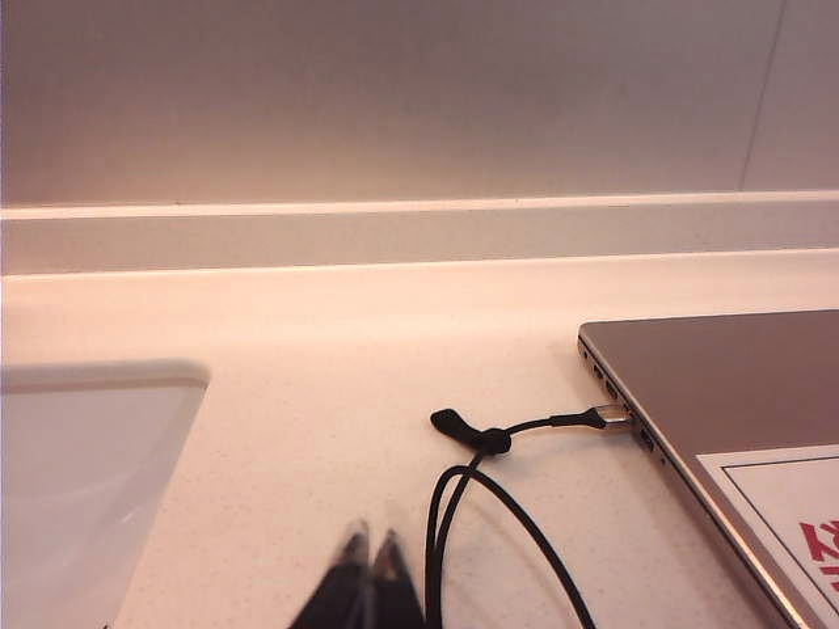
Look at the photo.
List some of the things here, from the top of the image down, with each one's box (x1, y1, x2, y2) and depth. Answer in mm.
- gray laptop: [578, 311, 839, 628], 293 mm
- black usb cable: [425, 405, 631, 629], 293 mm

